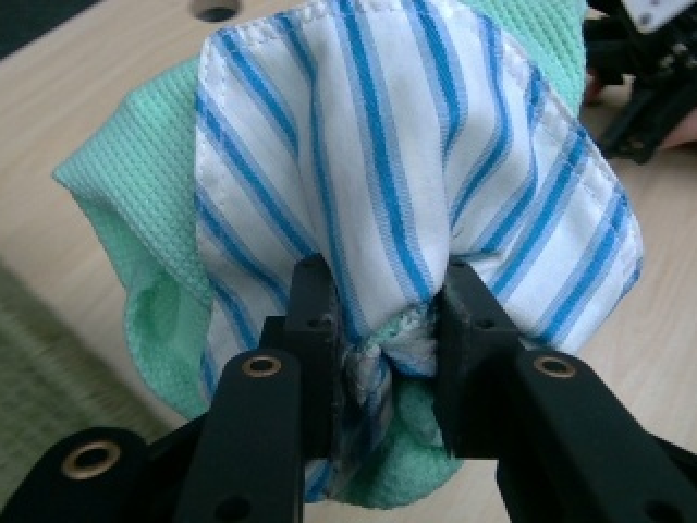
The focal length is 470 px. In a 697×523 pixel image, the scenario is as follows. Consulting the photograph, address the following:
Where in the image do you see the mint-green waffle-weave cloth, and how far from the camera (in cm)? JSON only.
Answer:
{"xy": [131, 186], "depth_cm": 11.0}

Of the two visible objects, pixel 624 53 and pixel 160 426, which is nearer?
pixel 160 426

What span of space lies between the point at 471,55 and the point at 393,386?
66 millimetres

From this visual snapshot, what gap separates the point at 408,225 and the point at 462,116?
0.074 ft

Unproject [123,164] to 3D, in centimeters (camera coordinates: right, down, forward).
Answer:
(-5.4, -2.3, 11.1)

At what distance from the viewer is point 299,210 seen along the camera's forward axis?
0.334ft

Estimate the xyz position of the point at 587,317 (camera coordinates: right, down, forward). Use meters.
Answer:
(0.050, 0.012, 0.101)

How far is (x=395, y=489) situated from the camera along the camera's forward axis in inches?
3.73

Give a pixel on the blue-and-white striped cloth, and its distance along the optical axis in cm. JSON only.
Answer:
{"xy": [399, 164], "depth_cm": 8.3}

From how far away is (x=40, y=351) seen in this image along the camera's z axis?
0.546 ft

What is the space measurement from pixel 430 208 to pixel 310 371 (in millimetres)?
35

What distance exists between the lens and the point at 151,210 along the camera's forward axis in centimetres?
11.1

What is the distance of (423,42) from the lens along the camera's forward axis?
87mm

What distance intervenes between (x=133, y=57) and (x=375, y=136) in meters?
0.402

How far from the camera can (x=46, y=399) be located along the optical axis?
264mm

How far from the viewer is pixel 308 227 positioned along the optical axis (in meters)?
0.103

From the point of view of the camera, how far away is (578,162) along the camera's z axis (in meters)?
0.100

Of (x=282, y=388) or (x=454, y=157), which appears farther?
(x=454, y=157)

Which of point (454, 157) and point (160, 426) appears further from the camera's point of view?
point (160, 426)
